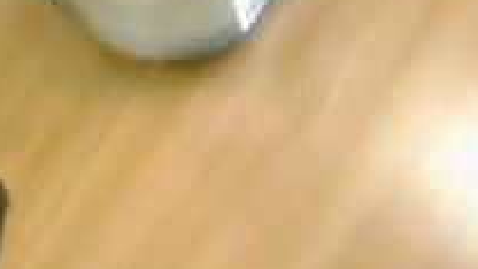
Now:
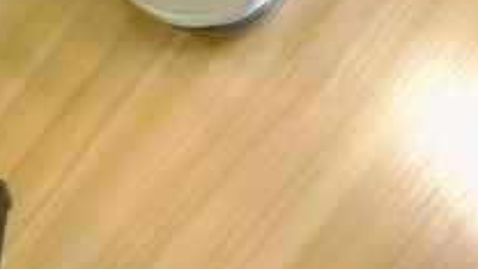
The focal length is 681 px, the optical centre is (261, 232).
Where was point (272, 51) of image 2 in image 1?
[259, 74]
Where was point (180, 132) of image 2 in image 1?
[166, 172]
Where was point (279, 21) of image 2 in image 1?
[263, 43]
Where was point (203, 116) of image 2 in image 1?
[189, 152]
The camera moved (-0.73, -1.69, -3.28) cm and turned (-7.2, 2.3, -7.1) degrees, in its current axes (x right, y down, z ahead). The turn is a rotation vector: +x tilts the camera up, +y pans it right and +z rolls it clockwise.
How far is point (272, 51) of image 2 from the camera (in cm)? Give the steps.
Match in image 1: (259, 74)
Lens distortion: small
Without the rotation = (259, 74) rotated by (7.2, -2.3, 7.1) degrees = (257, -20)
Shift in y = -20 - 51 = -71 px
Pixels from centre = -20 - 232 = -252 px
Depth = (focal length · move down - pixels from centre · move ahead) / shift = (681 · (-1.69) - (-252) · (-3.28)) / (-71) = (-1150.89 - 826.56) / (-71) = -1977.45 / (-71) = 27.9 cm
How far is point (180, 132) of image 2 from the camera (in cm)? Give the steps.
Match in image 1: (166, 172)
Lens distortion: small
Without the rotation = (166, 172) rotated by (7.2, -2.3, 7.1) degrees = (150, 70)
Shift in y = 70 - 132 = -62 px
Pixels from centre = 70 - 232 = -162 px
Depth = (focal length · move down - pixels from centre · move ahead) / shift = (681 · (-1.69) - (-162) · (-3.28)) / (-62) = (-1150.89 - 531.36) / (-62) = -1682.25 / (-62) = 27.1 cm
